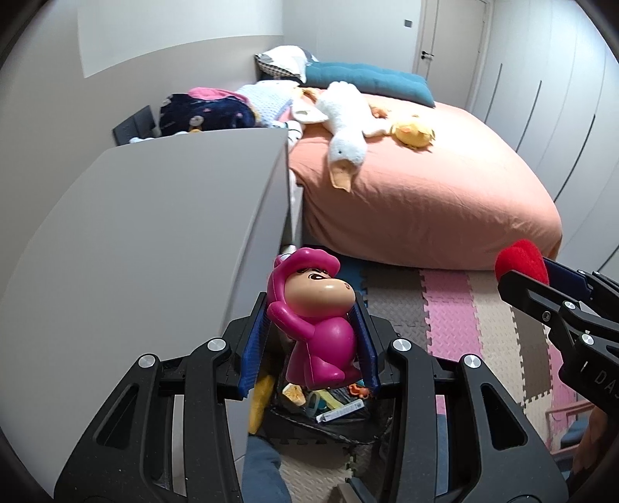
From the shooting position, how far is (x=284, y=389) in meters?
0.689

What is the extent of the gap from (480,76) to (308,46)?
2.265m

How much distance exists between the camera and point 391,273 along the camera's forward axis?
1.091 m

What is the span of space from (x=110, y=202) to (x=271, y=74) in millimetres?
1749

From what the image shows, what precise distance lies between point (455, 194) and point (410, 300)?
0.509 metres

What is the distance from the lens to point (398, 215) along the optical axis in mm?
855

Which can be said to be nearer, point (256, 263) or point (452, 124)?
point (256, 263)

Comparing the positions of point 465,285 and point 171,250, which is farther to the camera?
point 465,285

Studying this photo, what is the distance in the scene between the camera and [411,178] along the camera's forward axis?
2.700ft

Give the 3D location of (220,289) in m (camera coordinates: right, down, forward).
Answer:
(-0.077, 0.036, 0.191)

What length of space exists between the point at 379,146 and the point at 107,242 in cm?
101.8

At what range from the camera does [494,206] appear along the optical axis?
79.7 cm

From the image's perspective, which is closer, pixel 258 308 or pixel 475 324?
pixel 258 308

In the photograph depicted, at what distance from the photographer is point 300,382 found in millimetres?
94

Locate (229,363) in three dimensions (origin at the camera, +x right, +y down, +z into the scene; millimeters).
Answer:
(-28, 40, 71)

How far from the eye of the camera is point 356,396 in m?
0.718

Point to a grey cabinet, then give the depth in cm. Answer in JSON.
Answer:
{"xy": [154, 216], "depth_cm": 24.6}

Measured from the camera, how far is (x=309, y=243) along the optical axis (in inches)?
39.53
